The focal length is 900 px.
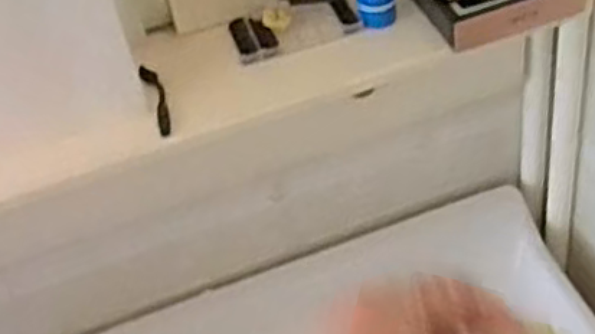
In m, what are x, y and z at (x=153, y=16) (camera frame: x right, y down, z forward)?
(-0.087, -0.092, 0.548)

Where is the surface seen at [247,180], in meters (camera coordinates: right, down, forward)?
(-0.037, 0.010, 0.668)

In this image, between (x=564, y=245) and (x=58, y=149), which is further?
(x=564, y=245)

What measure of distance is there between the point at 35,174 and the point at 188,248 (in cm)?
23.3

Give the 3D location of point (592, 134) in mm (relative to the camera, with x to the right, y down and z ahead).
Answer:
(226, -25, 673)

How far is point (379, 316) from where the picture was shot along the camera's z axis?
353 millimetres

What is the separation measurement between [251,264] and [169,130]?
270mm

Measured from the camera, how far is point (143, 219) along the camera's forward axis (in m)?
0.665

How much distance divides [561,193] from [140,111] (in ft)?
1.315

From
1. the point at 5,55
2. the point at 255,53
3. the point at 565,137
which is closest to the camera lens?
the point at 5,55

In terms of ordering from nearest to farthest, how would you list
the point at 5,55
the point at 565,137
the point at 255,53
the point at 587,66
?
the point at 5,55, the point at 255,53, the point at 587,66, the point at 565,137

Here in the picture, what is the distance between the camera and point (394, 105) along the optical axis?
0.659 metres

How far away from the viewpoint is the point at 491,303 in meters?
0.367

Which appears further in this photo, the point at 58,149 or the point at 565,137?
the point at 565,137

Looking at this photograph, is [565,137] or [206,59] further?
[565,137]

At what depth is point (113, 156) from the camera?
49.4cm

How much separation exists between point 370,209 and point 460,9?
28.2 centimetres

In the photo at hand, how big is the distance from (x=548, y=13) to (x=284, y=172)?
0.809 ft

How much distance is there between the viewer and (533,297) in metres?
0.727

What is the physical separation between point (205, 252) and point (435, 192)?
0.204m

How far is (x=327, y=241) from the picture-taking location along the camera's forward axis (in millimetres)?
754

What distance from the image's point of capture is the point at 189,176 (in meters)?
0.646

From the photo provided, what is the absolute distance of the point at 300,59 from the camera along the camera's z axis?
1.714 feet
